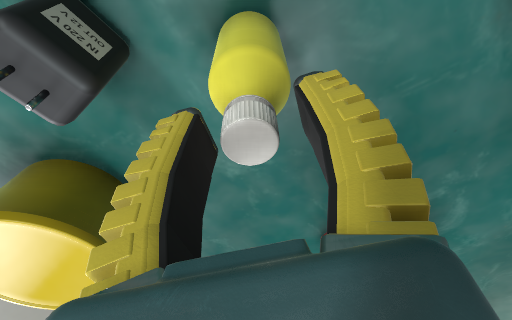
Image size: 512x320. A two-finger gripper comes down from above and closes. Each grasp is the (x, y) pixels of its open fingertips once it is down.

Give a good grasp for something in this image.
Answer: [[201, 97], [298, 98]]

